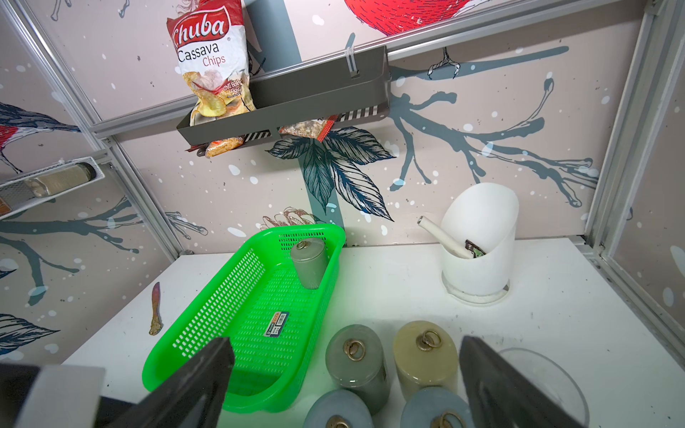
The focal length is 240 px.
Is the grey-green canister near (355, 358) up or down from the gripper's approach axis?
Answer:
Down
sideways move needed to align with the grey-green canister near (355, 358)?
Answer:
Right: 1.4 centimeters
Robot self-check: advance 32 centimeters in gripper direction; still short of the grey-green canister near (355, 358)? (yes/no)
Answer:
No
